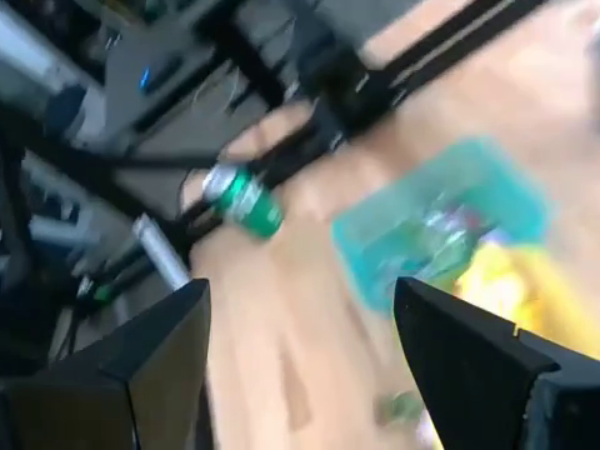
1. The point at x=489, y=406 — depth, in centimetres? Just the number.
7.0
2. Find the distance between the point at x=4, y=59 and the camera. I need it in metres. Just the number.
2.715
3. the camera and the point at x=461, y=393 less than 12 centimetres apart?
Yes
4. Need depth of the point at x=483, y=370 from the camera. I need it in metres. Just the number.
0.071
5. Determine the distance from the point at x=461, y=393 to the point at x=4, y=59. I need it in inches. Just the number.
142.3
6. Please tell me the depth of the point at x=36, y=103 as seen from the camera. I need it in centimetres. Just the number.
284.1
